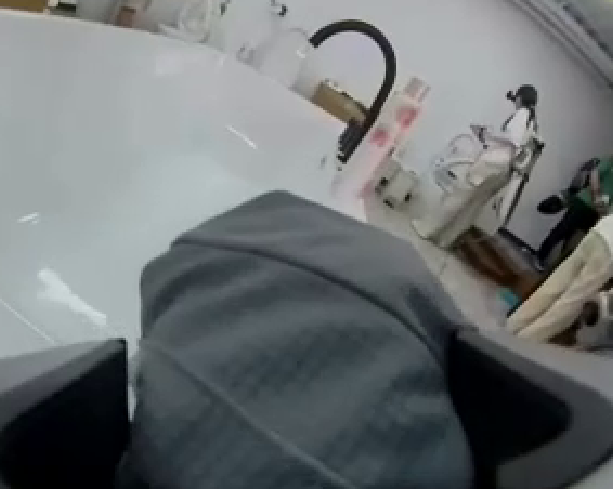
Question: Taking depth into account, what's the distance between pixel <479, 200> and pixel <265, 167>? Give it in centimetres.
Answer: 203.8 centimetres

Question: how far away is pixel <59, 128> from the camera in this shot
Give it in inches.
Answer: 23.0 inches

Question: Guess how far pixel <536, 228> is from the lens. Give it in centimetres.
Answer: 370.3 centimetres

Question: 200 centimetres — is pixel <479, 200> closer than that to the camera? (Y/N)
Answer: N

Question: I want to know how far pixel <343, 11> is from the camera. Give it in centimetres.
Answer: 266.8 centimetres

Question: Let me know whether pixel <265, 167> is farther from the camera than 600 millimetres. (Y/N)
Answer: Y

